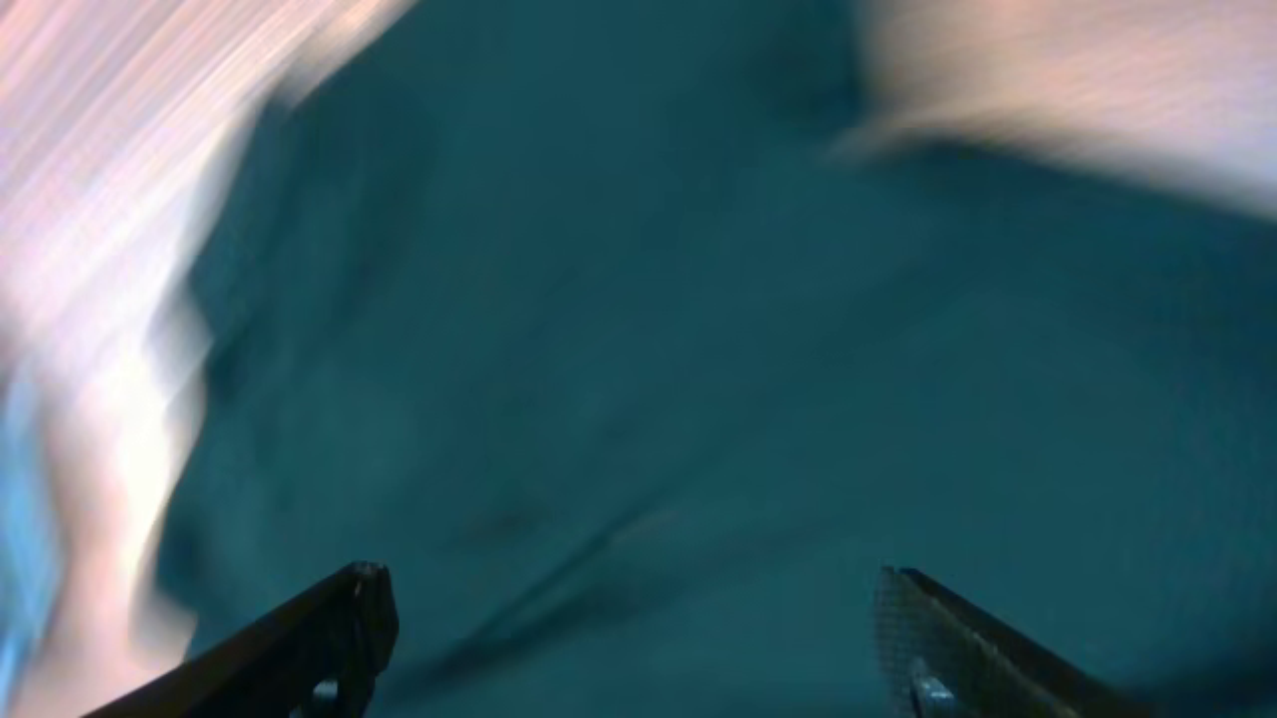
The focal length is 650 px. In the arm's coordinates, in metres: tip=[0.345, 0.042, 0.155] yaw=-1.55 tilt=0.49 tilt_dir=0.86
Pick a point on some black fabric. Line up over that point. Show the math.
Black fabric: pixel (659, 367)
Going straight down, the gripper lands at: (794, 406)
Offset right in the image ≈ -0.055 m
Offset up in the image ≈ 0.012 m
Image right, in the arm's axes = (cos(yaw), sin(yaw)) = (cos(-1.55), sin(-1.55)) = (0.021, -1.000)
Image up, in the arm's axes = (-sin(yaw), cos(yaw)) = (1.000, 0.021)
Move = offset right × image right + offset up × image up = -0.055 × (0.021, -1.000) + 0.012 × (1.000, 0.021) = (0.011, 0.055) m
Target = tip + move = (0.345, 0.042) + (0.011, 0.055) = (0.356, 0.097) m
Length of the move = √(0.011² + 0.055²) = 0.056 m
Lined up to begin with (within 0.02 m)? 0.056 ≥ 0.02, so no
